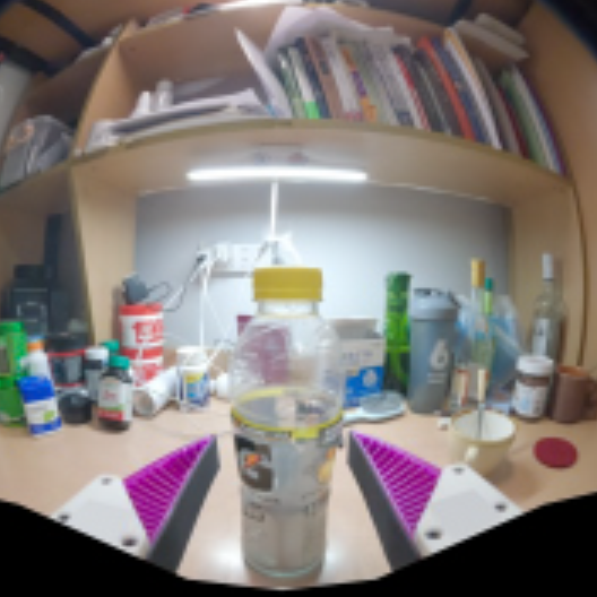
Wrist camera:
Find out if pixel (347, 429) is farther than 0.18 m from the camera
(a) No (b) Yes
(b) Yes

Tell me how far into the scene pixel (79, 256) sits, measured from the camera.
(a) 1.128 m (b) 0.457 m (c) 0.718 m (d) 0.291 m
(b) 0.457 m

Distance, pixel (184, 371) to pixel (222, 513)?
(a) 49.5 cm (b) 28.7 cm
(b) 28.7 cm

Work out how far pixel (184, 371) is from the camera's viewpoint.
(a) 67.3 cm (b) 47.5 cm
(b) 47.5 cm

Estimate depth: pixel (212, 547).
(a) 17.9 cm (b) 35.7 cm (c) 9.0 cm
(a) 17.9 cm

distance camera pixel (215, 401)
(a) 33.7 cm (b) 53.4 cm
(b) 53.4 cm

